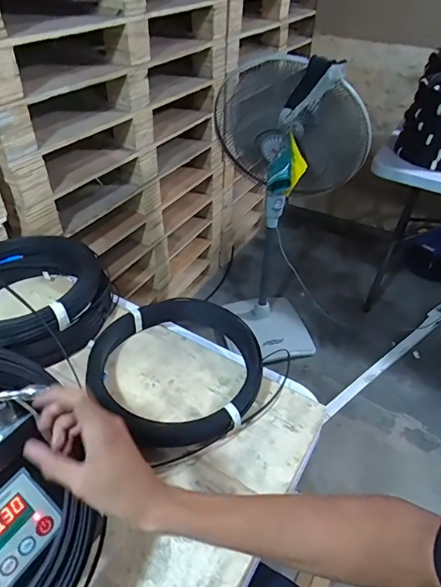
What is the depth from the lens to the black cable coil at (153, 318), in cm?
75.7
